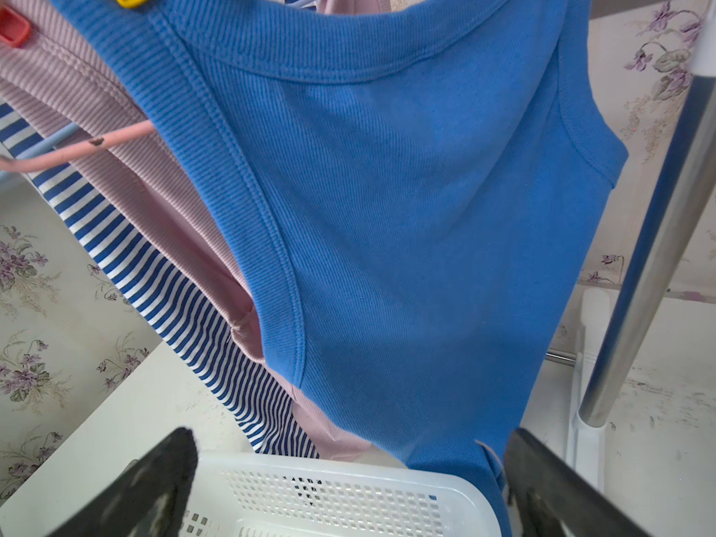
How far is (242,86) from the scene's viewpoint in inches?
4.92

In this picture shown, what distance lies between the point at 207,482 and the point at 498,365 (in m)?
0.356

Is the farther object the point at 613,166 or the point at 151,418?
the point at 151,418

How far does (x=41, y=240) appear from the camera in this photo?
0.556 meters

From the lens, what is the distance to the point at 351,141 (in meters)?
0.162

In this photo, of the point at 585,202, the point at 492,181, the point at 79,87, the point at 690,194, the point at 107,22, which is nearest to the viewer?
the point at 107,22

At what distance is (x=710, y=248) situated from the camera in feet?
1.476

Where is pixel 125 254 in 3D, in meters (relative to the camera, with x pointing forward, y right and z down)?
(0.198, -0.154, -0.009)

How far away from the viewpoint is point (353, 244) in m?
0.188

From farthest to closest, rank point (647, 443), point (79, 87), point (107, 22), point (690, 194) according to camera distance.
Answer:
point (647, 443), point (690, 194), point (79, 87), point (107, 22)

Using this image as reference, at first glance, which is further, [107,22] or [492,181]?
[492,181]

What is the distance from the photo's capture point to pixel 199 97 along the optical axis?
0.116 metres

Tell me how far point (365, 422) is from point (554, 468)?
0.172m

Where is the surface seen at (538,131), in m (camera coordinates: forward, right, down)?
(0.227, 0.128, -0.091)

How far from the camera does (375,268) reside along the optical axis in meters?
0.201

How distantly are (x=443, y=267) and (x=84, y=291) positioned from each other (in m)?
0.743

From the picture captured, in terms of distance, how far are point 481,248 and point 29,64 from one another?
0.283m

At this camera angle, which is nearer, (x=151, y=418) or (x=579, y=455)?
(x=579, y=455)

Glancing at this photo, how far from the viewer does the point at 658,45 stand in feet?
1.196

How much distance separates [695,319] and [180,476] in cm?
61.8

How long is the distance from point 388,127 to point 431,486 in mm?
283

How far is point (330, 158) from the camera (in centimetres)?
16.1

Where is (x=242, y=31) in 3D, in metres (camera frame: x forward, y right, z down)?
(0.114, -0.043, -0.083)
